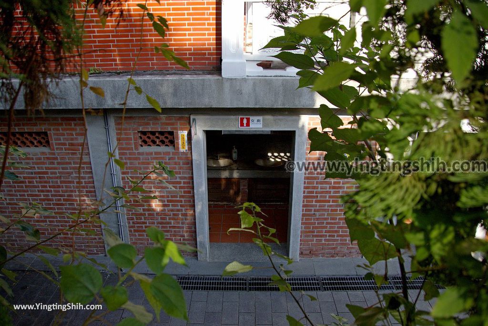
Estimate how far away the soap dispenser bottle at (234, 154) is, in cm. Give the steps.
Edge pixels: (234, 145), (235, 160)
True span ≈ 33.9 cm
Span in the image = √((235 - 234)² + (160 - 145)²) = 15 px
Focal length ≈ 330 px
Distance from the camera = focal length · true span / span in the image = 330 · 33.9 / 15 = 745.8 cm
